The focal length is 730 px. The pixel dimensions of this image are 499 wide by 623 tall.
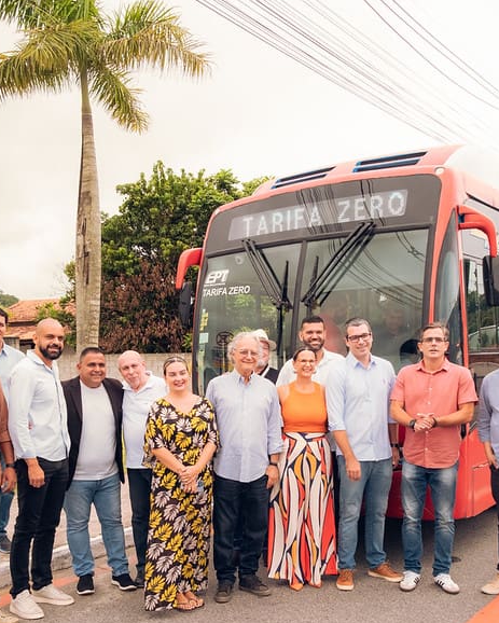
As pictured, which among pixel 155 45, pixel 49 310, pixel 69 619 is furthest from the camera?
pixel 49 310

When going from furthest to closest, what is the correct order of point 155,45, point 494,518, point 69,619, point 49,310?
1. point 49,310
2. point 155,45
3. point 494,518
4. point 69,619

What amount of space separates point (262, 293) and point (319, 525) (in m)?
2.18

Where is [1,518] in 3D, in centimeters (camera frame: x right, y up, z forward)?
(-207, -173, 607)

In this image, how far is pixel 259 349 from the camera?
525 cm

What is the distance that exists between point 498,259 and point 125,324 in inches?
774

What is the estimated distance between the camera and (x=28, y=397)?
15.9ft

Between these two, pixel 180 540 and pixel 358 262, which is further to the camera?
pixel 358 262

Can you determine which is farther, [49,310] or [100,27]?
[49,310]

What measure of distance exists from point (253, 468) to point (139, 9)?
11.5m

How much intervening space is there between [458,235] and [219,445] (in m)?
2.54

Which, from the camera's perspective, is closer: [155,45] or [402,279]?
[402,279]

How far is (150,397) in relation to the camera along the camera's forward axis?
5.35 meters

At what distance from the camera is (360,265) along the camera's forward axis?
6.11 metres

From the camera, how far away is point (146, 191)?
24.9m

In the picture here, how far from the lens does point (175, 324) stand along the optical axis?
78.9ft

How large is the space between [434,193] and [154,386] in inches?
107

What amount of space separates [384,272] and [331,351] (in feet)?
2.56

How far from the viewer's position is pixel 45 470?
490 centimetres

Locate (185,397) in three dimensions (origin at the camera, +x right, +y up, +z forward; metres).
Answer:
(-0.44, -0.59, 5.03)

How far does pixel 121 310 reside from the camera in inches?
962

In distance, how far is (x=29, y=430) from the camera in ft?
15.9

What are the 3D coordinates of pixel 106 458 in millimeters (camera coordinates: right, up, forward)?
(-1034, -1061, 5251)
